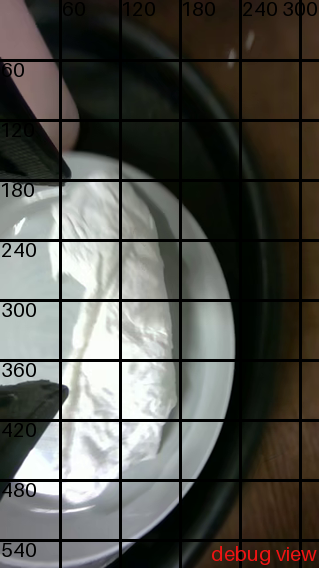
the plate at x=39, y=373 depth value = 155mm.
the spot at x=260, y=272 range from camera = 120mm.
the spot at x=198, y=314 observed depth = 134mm.
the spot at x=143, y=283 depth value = 132mm.
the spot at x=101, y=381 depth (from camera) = 143mm.
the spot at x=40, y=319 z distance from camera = 159mm.
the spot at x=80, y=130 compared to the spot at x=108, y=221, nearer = The spot at x=108, y=221.
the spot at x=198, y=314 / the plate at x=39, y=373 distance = 92mm.
